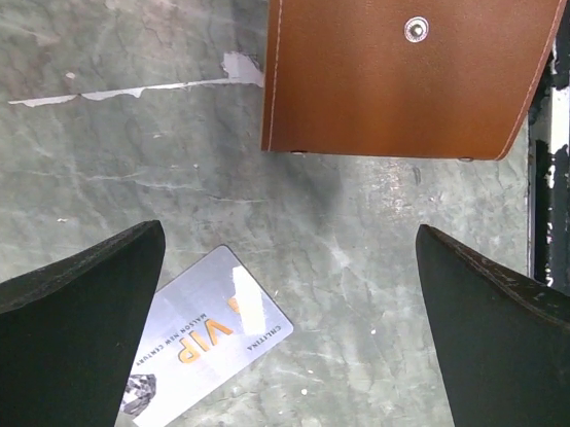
Q: how far do the fingers have to go forward to get to the brown leather card holder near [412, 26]
Give it in m. Answer in JSON.
A: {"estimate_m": 0.059}
Q: How far apart sideways are the gripper tips and the grey-white credit card, and in what direction? Give it in m. Answer in JSON. Positive means right.
A: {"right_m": -0.034}
Q: Align with the brown leather card holder: left or right? Answer in JSON.
A: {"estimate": "right"}
Q: What's the camera's distance to the grey-white credit card? Give it in m. Answer in JSON.
A: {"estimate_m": 0.201}
